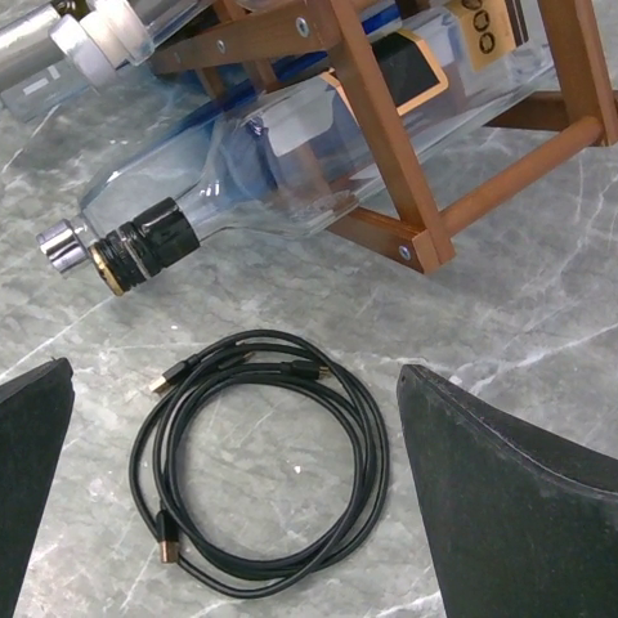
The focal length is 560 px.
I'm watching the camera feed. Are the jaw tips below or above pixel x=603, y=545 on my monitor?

above

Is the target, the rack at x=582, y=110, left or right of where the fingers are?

right

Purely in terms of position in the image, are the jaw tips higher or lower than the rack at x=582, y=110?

lower

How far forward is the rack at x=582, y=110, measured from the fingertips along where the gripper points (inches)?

6.3 in

